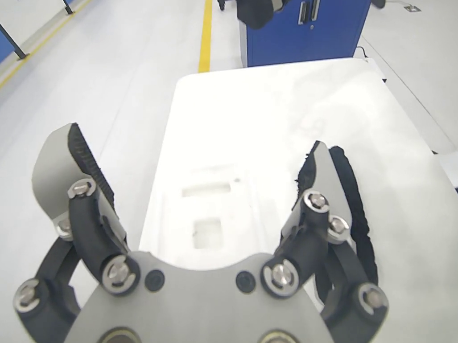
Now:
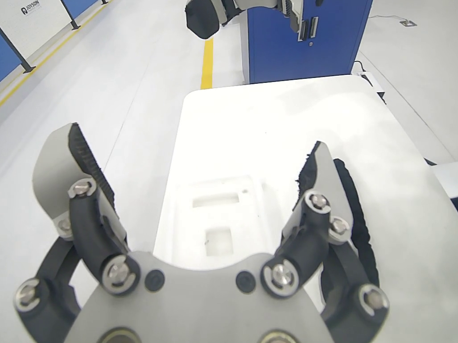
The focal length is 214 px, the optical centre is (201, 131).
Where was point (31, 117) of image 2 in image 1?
[25, 105]
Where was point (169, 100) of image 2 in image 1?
[165, 87]
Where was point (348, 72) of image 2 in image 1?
[350, 56]
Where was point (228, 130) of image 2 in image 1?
[221, 116]
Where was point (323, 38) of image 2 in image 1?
[325, 21]
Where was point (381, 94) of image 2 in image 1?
[384, 81]
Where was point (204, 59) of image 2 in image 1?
[201, 45]
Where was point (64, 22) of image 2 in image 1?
[58, 7]
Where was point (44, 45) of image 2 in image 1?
[38, 32]
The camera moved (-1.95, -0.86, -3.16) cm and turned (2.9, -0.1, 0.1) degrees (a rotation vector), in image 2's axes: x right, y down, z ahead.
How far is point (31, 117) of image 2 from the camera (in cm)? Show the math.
Match in image 1: (25, 105)
Lens distortion: too large to triangulate
Estimated depth ~ 206.8 cm
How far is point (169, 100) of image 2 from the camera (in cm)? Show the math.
Match in image 1: (165, 87)
Lens distortion: small
Without the rotation = (165, 87) rotated by (-2.9, 0.1, -0.1) degrees = (166, 98)
Disparity in x = 166 - 169 = -3 px, too small to triangulate
Estimated depth ~ 181.1 cm
